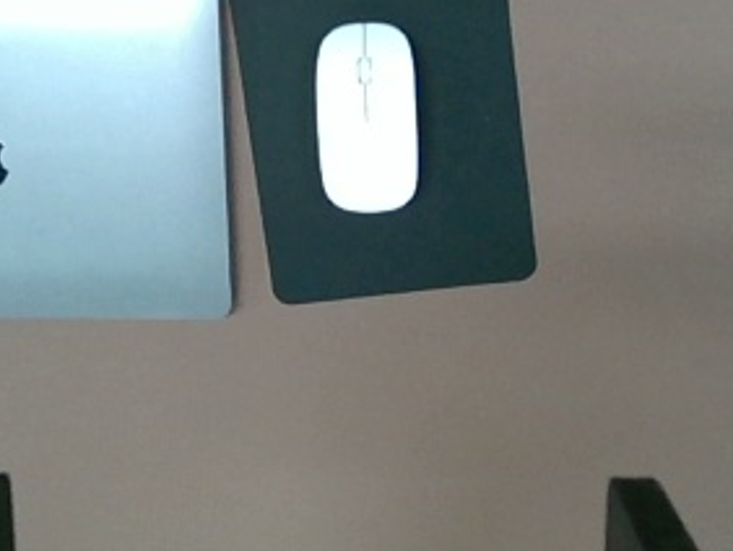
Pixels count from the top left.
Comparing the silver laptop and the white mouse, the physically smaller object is the white mouse.
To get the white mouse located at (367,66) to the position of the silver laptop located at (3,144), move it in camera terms 223 millimeters left, 45 millimeters down and 32 millimeters forward.
